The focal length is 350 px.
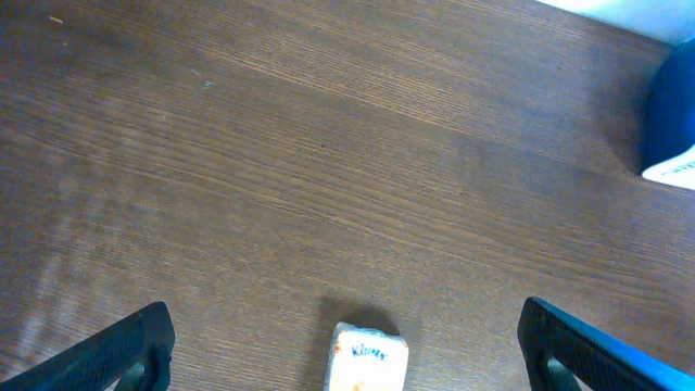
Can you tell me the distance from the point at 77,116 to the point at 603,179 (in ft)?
1.437

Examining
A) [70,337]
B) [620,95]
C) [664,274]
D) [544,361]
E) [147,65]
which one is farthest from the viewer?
[620,95]

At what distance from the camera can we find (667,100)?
294 mm

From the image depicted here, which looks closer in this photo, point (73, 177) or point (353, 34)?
point (73, 177)

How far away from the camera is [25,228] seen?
0.828 ft

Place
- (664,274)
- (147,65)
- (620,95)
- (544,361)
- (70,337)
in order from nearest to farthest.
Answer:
(544,361) < (70,337) < (147,65) < (664,274) < (620,95)

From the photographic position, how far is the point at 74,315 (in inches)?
9.77

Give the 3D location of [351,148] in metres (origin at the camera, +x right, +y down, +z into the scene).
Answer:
(0.002, -0.039, 0.288)

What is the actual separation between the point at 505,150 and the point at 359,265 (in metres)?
0.160

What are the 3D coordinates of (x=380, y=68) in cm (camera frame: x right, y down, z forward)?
(2.7, -10.9, 30.1)

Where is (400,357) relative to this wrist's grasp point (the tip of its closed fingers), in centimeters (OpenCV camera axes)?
(3.7, 8.0, 15.2)

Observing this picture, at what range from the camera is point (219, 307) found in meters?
0.260

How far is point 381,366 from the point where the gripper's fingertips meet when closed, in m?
0.171

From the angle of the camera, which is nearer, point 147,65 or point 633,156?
point 147,65

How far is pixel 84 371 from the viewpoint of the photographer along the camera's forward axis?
6.4 cm

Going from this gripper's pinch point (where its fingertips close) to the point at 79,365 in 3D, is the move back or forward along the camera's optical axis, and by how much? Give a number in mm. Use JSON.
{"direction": "back", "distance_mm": 32}

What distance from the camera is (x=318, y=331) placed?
26.5 centimetres

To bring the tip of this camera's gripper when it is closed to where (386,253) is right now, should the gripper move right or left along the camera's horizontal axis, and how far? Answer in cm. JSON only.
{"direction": "right", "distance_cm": 3.1}

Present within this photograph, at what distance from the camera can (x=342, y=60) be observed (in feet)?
0.978

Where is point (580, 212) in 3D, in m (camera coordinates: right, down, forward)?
(0.201, 0.014, 0.302)

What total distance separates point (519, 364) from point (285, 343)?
0.610 ft

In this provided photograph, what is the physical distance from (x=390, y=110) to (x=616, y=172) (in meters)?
0.211

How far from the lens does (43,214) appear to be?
255mm

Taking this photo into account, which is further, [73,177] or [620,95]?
[620,95]

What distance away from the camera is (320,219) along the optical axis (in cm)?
27.7

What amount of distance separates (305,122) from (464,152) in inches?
5.32

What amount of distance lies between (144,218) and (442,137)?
24.4 centimetres
